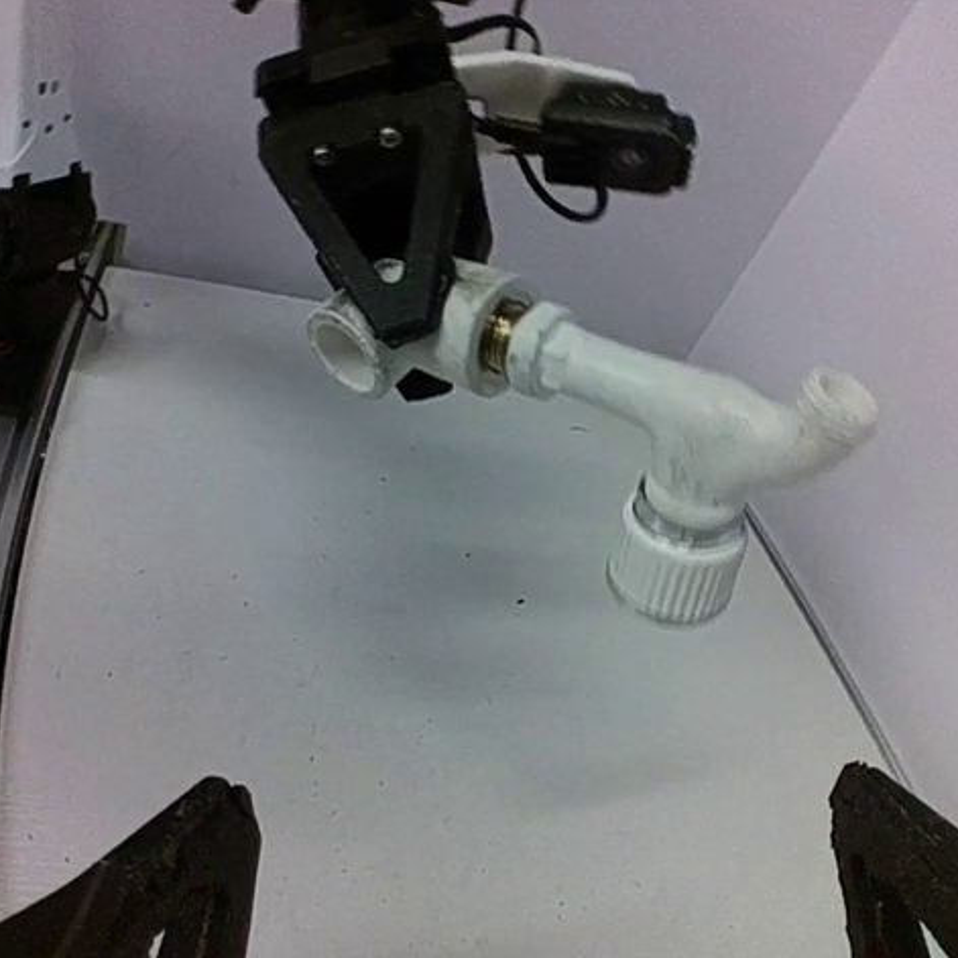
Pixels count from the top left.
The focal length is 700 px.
### If this image were projected onto a thin translucent screen, which side of the faucet at (700, 420) would the fitting at (377, 352) seem to be on, left or right, to someone standing behind the screen?
A) right B) left
A

### If a laser pointer held at the fitting at (377, 352) put its dot on the faucet at (700, 420), in which direction across the image was it shining, right or left?
A) right B) left
A

